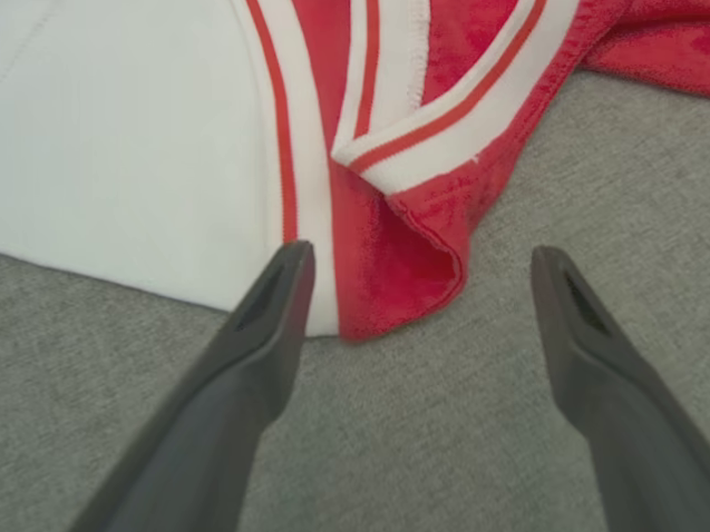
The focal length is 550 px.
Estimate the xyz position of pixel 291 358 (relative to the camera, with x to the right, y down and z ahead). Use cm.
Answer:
(-1.0, 1.5, 9.0)

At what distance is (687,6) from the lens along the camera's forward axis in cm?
15.5

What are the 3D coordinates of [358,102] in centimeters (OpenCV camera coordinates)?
(0.1, -4.3, 14.1)

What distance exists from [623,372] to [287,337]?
0.051 metres

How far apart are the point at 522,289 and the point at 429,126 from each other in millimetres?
50

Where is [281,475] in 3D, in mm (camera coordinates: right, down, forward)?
(-17, 48, 129)

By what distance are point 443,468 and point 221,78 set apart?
0.123 m

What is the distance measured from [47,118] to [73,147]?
1.3cm

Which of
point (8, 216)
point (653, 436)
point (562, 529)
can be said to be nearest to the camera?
point (653, 436)

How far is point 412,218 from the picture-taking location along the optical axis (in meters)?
0.123

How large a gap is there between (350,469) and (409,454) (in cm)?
1.4

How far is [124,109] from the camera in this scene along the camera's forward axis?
0.159 meters

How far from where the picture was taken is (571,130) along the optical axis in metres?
0.159

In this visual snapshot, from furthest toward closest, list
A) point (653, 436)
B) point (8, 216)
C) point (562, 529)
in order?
1. point (8, 216)
2. point (562, 529)
3. point (653, 436)

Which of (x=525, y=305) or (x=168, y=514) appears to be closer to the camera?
(x=168, y=514)

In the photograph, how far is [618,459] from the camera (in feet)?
0.219

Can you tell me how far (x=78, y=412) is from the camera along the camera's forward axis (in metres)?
0.133

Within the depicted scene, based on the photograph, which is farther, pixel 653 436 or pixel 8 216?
pixel 8 216

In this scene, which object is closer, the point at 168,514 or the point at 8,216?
the point at 168,514

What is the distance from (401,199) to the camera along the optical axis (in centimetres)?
12.3

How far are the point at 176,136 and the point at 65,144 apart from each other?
3.1 cm

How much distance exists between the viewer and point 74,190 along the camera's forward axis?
15.2 cm

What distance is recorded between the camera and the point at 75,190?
0.152m
